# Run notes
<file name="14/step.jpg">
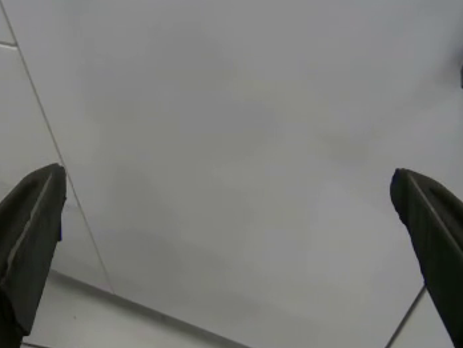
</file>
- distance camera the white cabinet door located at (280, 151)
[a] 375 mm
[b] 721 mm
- a
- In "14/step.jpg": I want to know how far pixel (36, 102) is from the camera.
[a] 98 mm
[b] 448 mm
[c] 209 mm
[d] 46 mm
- b
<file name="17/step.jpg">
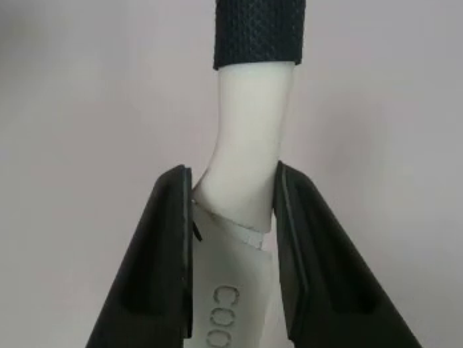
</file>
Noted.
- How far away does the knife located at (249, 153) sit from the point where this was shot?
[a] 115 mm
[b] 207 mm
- a
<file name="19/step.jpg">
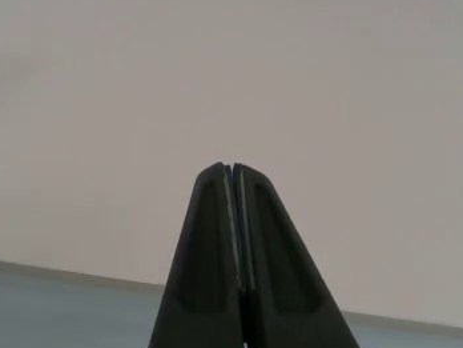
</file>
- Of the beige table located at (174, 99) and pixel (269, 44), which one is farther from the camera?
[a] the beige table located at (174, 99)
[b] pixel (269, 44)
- b
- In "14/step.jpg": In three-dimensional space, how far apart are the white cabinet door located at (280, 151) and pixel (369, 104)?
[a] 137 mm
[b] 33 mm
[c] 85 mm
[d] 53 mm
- c
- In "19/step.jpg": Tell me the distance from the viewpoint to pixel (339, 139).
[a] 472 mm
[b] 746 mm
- a
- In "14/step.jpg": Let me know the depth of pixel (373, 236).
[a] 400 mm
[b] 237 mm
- a
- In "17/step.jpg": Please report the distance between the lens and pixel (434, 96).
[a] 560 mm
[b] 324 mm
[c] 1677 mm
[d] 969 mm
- b
